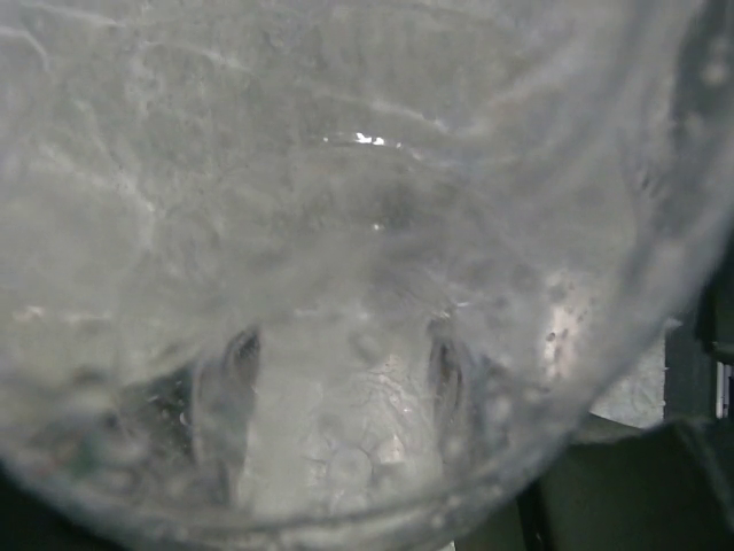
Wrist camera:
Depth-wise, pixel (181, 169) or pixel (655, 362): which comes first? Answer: Pixel (655, 362)
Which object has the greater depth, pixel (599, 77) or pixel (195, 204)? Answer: Pixel (195, 204)
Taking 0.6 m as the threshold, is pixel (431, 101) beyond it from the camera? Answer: No
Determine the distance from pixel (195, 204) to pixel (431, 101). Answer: 0.161 m
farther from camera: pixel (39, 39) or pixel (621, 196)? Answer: Pixel (39, 39)
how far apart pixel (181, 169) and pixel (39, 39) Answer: 0.137 m
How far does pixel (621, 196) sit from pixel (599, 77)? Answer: 0.065 m
